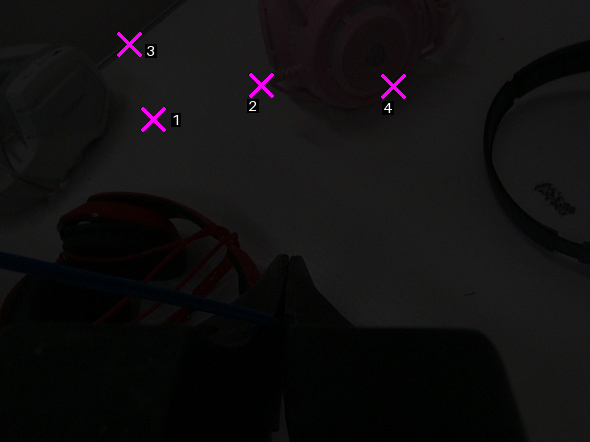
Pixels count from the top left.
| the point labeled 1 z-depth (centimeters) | 40.8 |
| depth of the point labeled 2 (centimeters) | 38.3 |
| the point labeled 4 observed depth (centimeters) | 30.2 |
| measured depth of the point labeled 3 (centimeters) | 53.1 |
